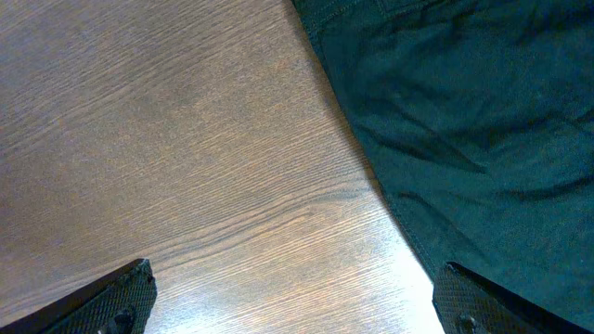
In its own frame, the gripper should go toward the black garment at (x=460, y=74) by 14 centimeters to the right and 4 centimeters up.
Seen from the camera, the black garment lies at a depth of 25 centimeters.
